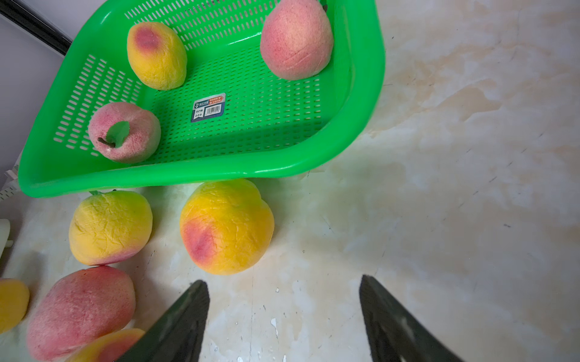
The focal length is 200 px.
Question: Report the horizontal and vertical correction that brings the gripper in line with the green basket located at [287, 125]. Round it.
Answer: Right by 0.00 m / up by 0.03 m

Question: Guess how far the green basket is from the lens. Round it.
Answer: Around 0.24 m

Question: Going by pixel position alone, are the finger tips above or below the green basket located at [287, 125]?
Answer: Below

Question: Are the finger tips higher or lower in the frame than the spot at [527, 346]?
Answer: Higher

